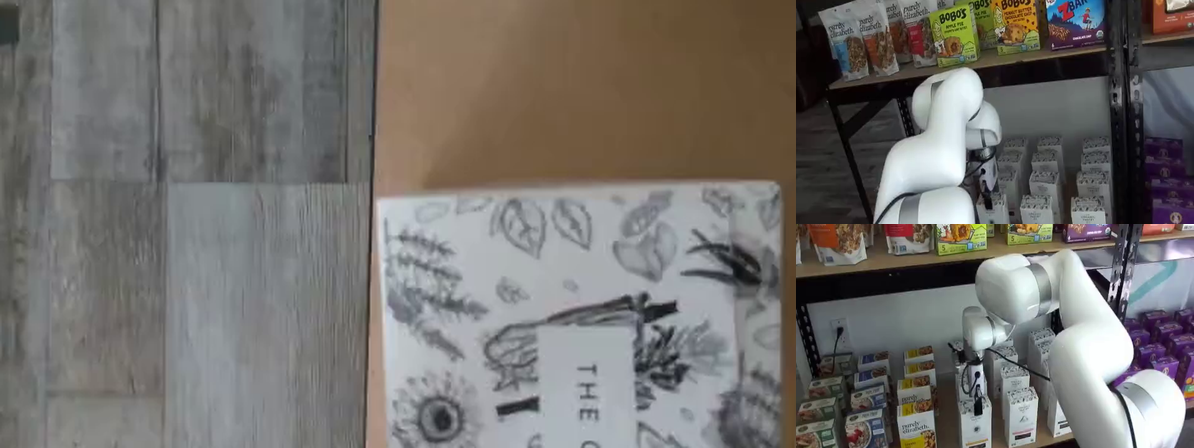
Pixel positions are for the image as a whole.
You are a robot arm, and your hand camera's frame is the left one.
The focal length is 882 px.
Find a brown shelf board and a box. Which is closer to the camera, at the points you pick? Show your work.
Brown shelf board: at (542, 56), depth ≈ 32.2 cm
Box: at (579, 351), depth ≈ 13.7 cm
Depths: 13.7 < 32.2
Answer: box
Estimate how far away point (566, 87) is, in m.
0.321
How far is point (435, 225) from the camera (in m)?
0.142
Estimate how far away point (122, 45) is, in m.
0.404
